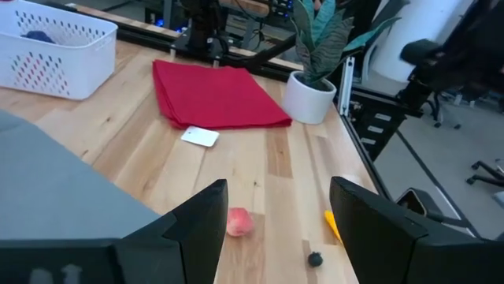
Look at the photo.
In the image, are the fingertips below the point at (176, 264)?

No.

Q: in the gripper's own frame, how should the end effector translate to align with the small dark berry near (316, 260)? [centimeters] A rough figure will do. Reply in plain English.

The in-plane displacement between the gripper axis and the small dark berry near (316, 260) amounts to 5 cm right and 15 cm down.

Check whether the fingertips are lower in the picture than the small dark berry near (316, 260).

No.

